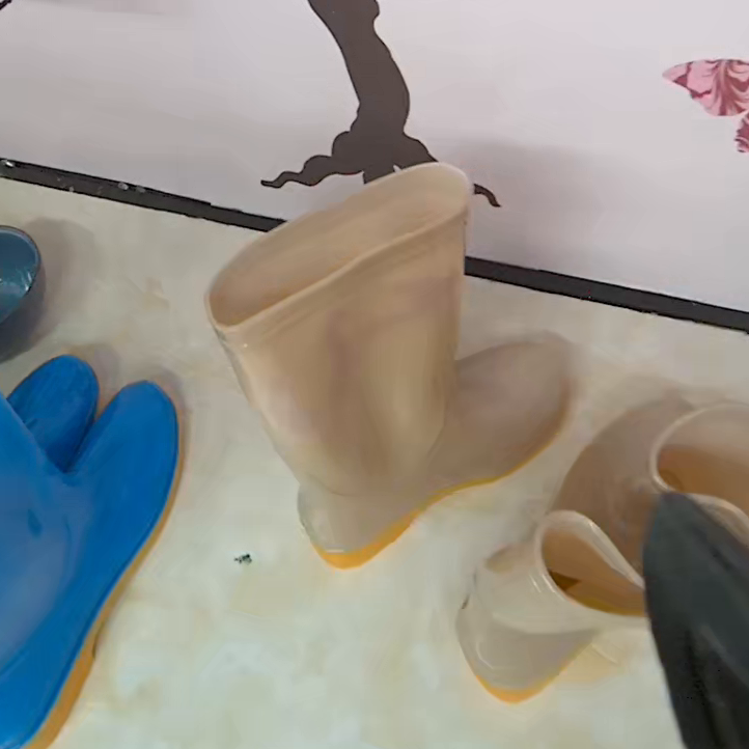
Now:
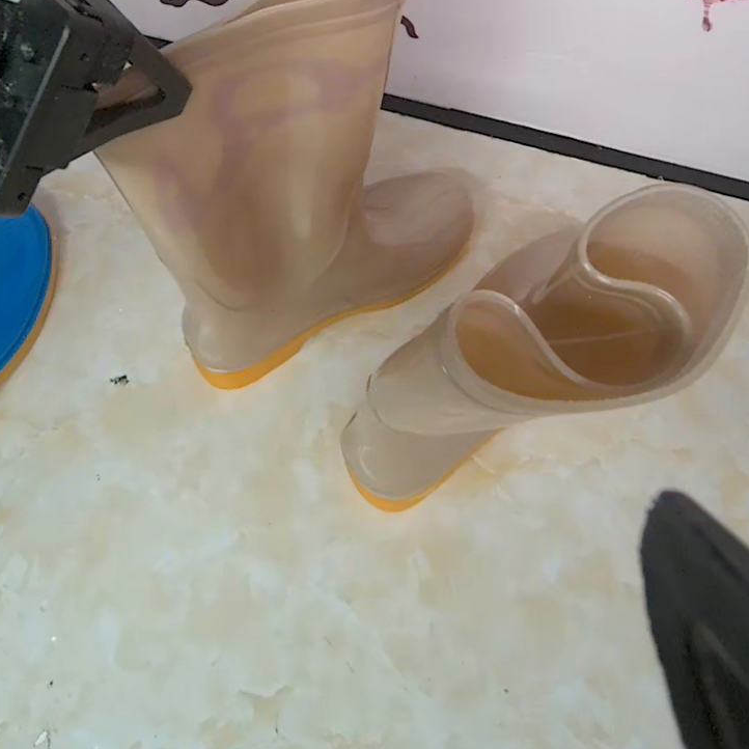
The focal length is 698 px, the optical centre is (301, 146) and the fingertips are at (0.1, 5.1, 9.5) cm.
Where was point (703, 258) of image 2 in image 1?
out of view
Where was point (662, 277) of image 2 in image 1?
[733, 485]
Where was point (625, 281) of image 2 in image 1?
[698, 499]
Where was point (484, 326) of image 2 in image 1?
[566, 549]
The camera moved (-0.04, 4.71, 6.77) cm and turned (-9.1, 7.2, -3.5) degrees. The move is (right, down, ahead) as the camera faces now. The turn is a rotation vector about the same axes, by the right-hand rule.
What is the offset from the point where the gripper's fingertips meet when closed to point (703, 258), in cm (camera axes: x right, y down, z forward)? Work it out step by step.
In image 1: out of view, so can't triangulate
Estimated depth ≈ 25.2 cm
Right of the camera ≈ 14.6 cm
Down from the camera ≈ 3.8 cm
Offset = (right, down, depth) − fingertips = (14.6, 3.8, 25.2) − (0.1, 5.1, 9.5) = (14.5, -1.3, 15.7) cm
Between the fingers? no
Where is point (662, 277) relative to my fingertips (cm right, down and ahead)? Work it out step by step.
In image 1: (733, 485)
Lens distortion: small, but non-square pixels can throw off triangulation
Estimated depth ≈ 25.3 cm
Right of the camera ≈ 13.1 cm
Down from the camera ≈ 4.5 cm
Offset = (right, down, depth) − fingertips = (13.1, 4.5, 25.3) − (0.1, 5.1, 9.5) = (13.0, -0.6, 15.8) cm
Between the fingers? no
